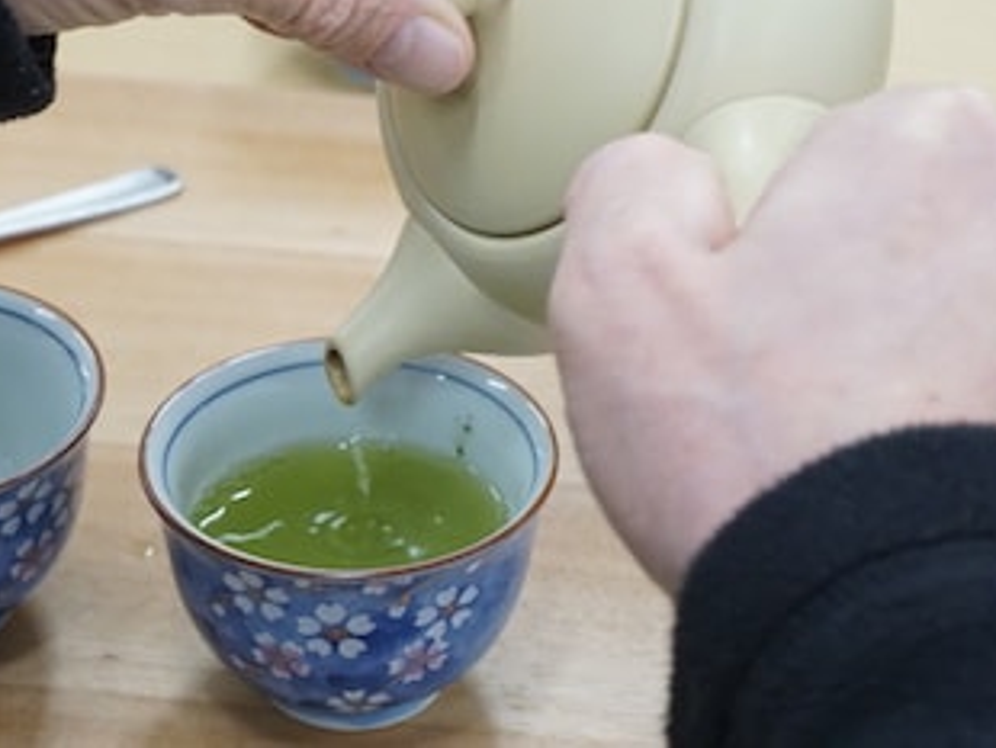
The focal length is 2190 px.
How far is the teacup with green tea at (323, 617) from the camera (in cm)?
68.8
